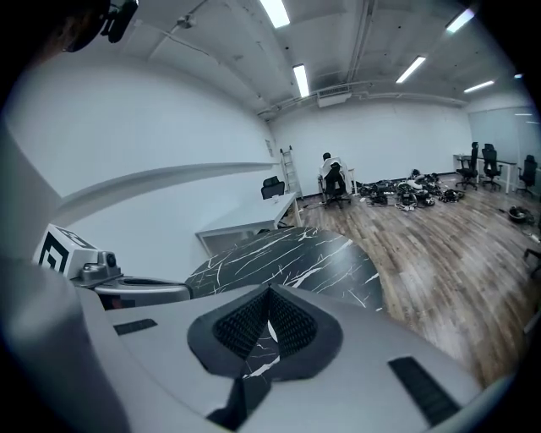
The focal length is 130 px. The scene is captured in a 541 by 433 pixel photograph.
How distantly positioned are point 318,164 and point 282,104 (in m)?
2.136

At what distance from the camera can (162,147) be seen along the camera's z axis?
92.3 cm

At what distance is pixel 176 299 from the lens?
10.2cm

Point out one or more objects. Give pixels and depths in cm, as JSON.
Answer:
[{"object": "distant desk", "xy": [352, 172], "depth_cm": 301.2}]

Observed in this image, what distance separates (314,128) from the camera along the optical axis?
3479mm

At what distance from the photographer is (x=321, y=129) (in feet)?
11.256

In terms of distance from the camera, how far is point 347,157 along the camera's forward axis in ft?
11.329

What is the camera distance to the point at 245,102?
246.1cm

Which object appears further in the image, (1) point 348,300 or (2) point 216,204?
(2) point 216,204

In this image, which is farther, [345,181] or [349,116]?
[349,116]

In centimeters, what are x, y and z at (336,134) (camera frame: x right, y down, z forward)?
(204.8, -271.4, 332.4)

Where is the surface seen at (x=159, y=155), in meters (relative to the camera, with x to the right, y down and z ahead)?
(-1.055, -0.612, 0.896)

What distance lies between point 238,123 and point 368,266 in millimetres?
3021

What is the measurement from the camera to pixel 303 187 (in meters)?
4.294

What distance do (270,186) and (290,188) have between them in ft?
7.052

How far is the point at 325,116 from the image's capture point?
10.589ft

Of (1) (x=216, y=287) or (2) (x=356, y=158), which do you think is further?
(2) (x=356, y=158)

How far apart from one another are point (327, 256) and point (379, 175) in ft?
14.989
